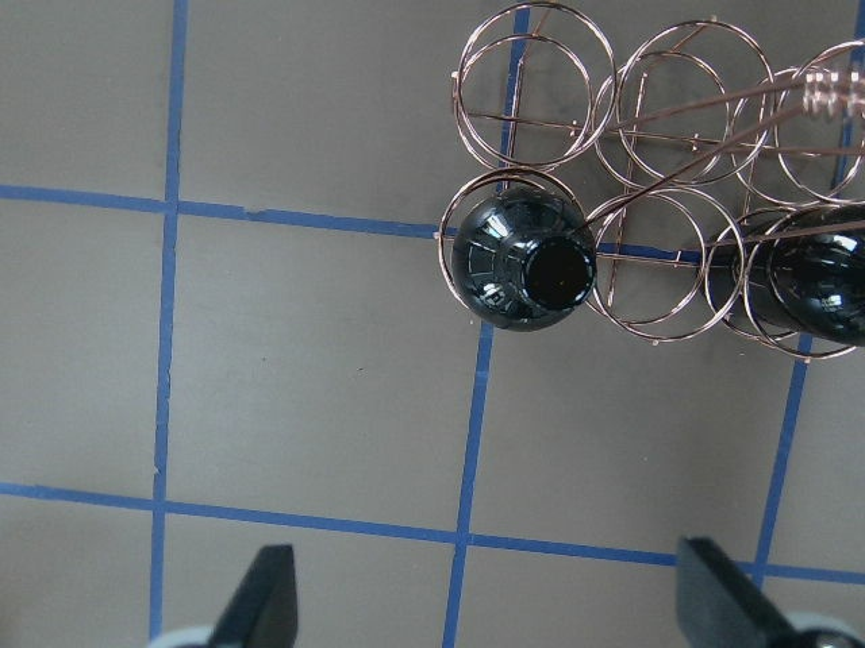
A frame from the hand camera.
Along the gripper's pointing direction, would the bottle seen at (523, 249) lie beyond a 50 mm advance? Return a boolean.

true

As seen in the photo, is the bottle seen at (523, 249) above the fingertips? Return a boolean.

true

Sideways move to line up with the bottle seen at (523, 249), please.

right by 0.02 m

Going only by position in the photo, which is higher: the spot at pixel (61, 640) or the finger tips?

the finger tips

